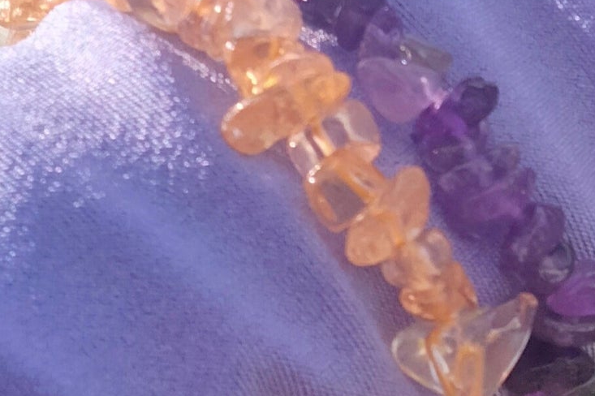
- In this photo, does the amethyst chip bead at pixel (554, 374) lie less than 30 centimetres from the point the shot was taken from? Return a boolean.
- true
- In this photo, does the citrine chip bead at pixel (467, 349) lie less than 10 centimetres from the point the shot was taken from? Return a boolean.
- false
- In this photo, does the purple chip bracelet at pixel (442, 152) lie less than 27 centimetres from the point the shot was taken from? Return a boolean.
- true
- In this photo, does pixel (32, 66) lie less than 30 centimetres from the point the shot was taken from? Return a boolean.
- true
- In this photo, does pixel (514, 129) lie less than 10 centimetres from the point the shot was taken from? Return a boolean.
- false
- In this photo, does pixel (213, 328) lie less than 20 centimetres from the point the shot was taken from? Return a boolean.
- true
